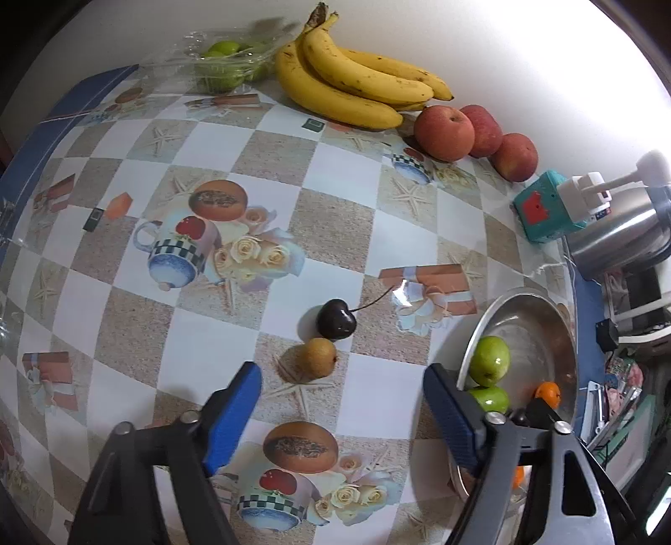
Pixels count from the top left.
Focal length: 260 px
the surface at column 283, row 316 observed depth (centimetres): 18.0
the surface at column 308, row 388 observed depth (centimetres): 17.2
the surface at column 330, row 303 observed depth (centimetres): 17.3
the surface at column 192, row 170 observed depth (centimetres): 18.6
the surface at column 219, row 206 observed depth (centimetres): 18.7
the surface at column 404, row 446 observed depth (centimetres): 17.6
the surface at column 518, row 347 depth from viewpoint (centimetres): 23.0
